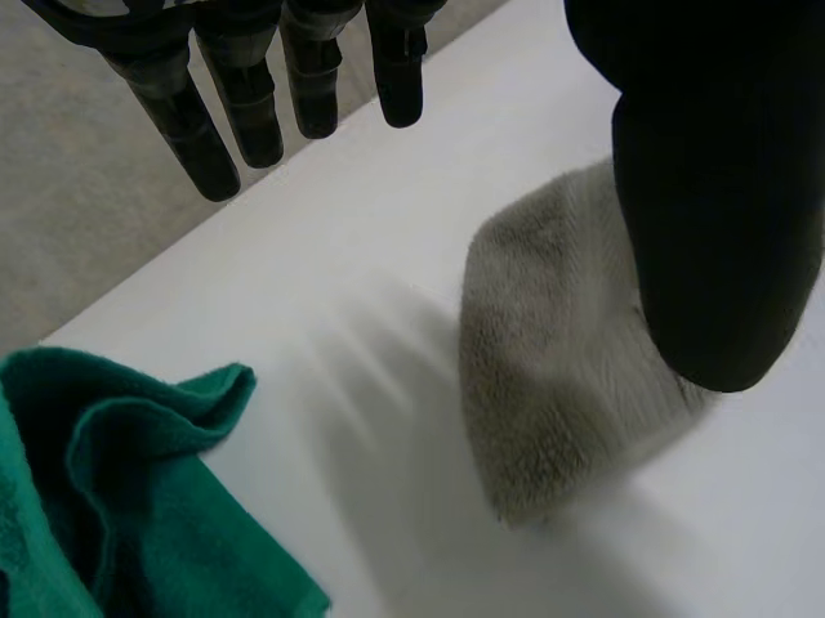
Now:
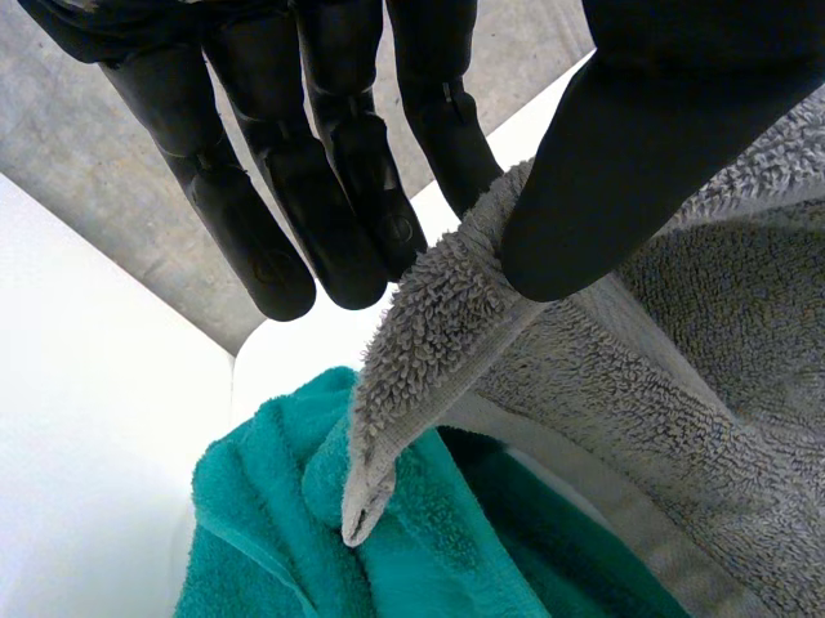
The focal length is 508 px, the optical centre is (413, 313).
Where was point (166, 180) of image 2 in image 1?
out of view
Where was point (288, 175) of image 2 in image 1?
moved
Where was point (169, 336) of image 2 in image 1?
out of view
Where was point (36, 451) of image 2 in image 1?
out of view
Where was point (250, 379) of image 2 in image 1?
hidden
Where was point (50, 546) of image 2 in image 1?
out of view
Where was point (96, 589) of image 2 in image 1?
out of view
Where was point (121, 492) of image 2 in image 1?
out of view
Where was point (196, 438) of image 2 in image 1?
out of view
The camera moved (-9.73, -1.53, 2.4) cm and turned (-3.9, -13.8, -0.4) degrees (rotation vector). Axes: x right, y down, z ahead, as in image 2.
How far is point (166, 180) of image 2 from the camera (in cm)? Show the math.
Match in image 1: out of view, so can't triangulate
Estimated depth ≈ 54.3 cm
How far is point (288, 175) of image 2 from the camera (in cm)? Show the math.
Match in image 1: it moved, so can't triangulate
Estimated depth ≈ 12.4 cm
